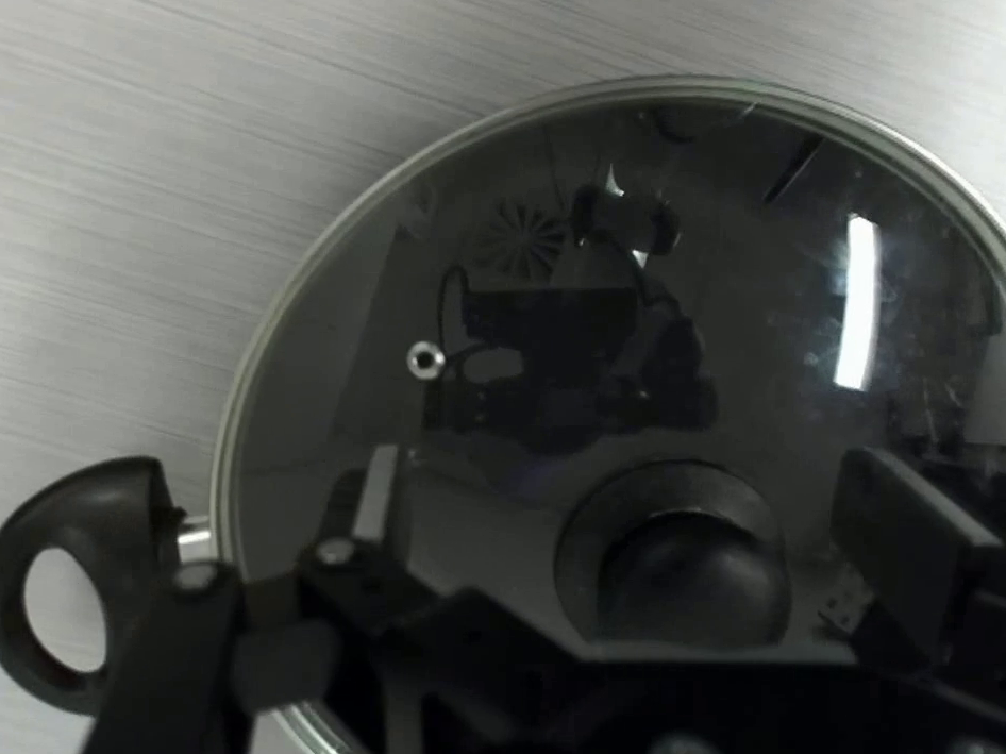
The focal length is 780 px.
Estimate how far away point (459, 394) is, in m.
0.215
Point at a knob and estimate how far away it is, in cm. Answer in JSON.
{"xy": [696, 585], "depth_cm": 17.2}
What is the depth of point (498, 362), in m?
0.213
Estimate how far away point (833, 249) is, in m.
0.211
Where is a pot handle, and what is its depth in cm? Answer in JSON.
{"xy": [110, 573], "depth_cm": 22.4}
